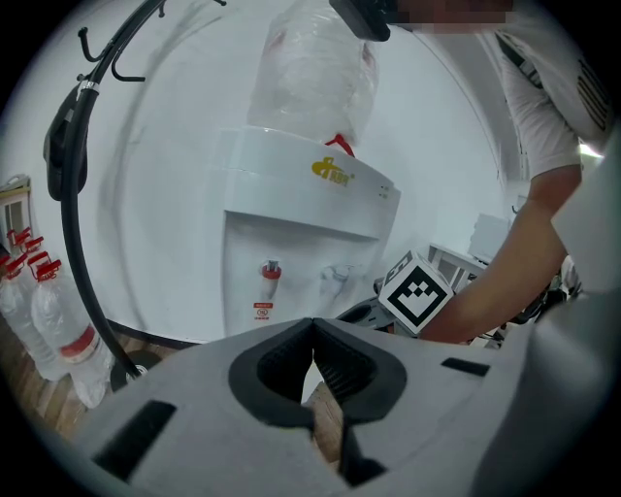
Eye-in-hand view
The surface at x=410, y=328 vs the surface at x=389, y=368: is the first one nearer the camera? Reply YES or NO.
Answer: NO
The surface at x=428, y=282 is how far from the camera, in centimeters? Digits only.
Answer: 13.7
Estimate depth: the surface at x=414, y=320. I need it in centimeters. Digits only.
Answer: 14.2
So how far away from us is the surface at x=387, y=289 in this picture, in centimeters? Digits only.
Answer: 16.1
